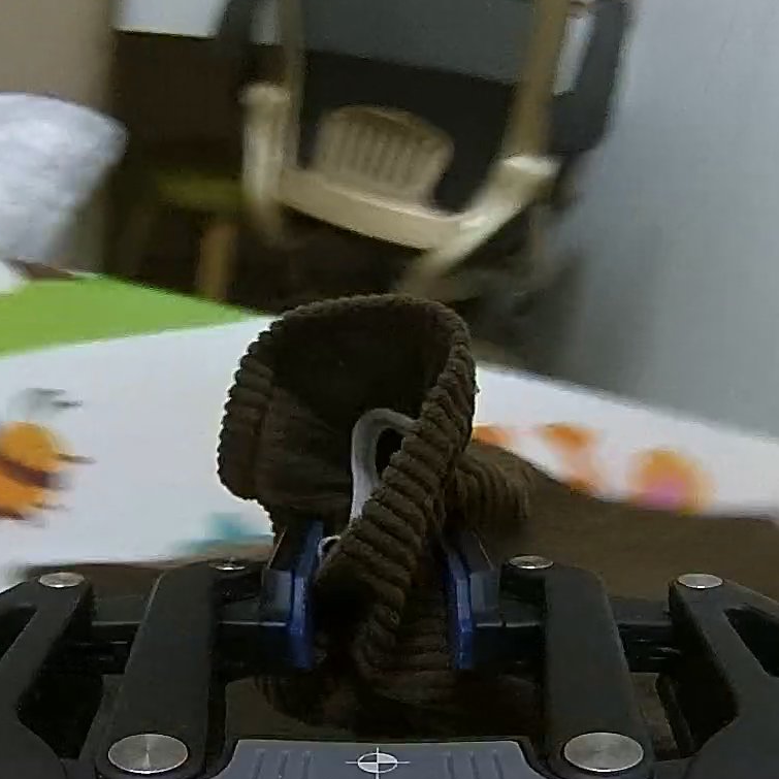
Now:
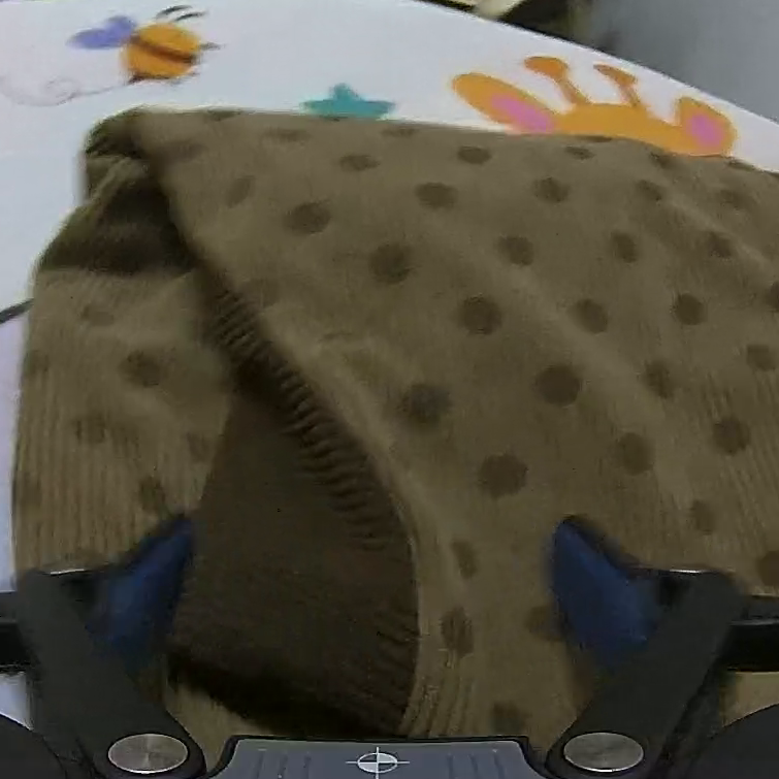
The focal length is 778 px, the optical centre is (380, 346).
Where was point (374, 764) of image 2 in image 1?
on the gripper
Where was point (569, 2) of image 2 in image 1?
[529, 235]
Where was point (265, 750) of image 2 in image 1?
on the gripper
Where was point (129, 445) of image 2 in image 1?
out of view
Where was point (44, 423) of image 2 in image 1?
out of view
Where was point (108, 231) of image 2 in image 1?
out of view
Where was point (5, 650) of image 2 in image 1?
on the gripper
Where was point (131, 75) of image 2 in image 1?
out of view
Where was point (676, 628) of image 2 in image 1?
on the gripper
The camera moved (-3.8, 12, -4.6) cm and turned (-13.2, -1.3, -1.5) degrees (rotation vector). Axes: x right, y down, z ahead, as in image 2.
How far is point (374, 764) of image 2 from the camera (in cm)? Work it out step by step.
Match in image 1: it moves with the camera, so can't triangulate
Depth ≈ 6.0 cm
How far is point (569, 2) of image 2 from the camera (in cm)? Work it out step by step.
Match in image 1: (529, 235)
Lens distortion: too large to triangulate
Depth ≈ 105.7 cm
